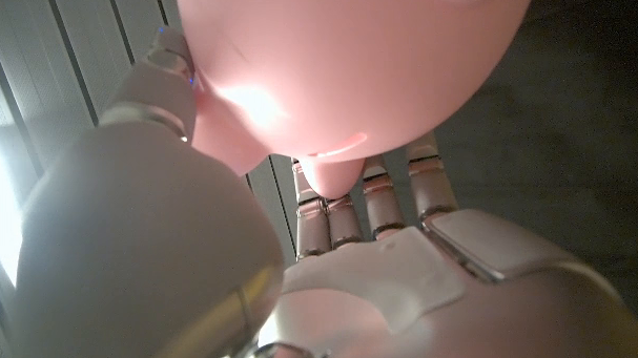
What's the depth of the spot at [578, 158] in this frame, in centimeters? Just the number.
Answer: 44.2
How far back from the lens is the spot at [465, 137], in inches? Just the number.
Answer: 22.1
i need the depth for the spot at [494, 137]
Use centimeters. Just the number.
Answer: 52.3
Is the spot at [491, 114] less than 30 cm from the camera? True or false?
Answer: False.
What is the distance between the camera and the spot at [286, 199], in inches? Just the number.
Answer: 64.5
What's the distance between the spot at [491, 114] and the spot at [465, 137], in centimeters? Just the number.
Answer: 6.2
